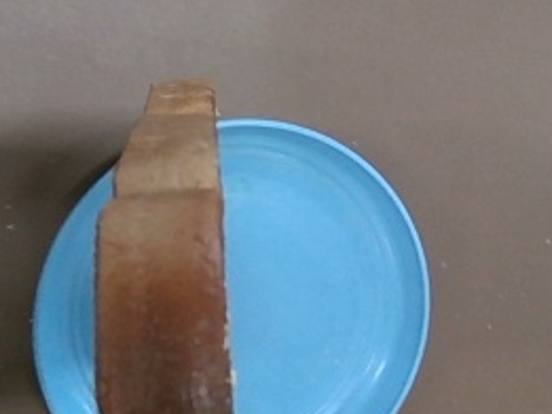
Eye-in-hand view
At what distance from the camera does the spot at (206, 246) appear?
approx. 12.1 centimeters

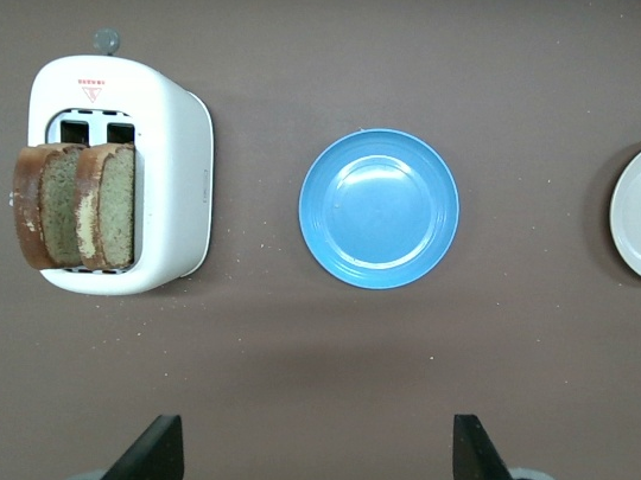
At what distance from the camera does the spot at (579, 102) appear?
approx. 57.2 centimeters

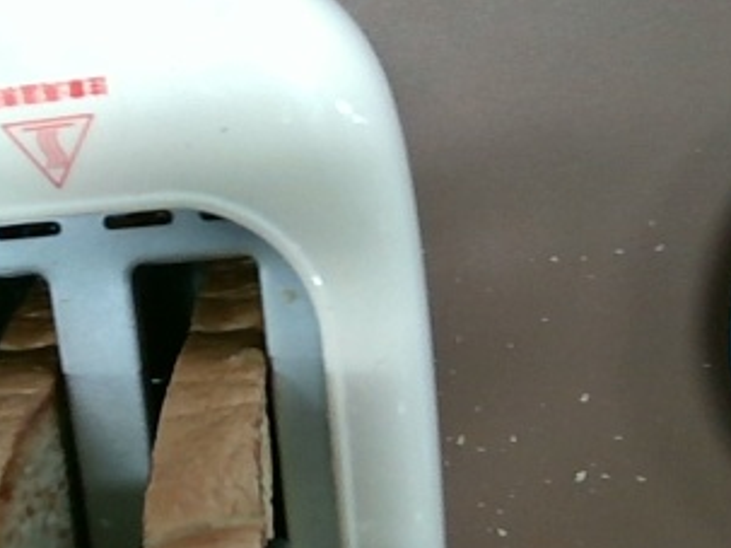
At what distance from the camera does the spot at (577, 235) appear?
approx. 34.2 centimeters

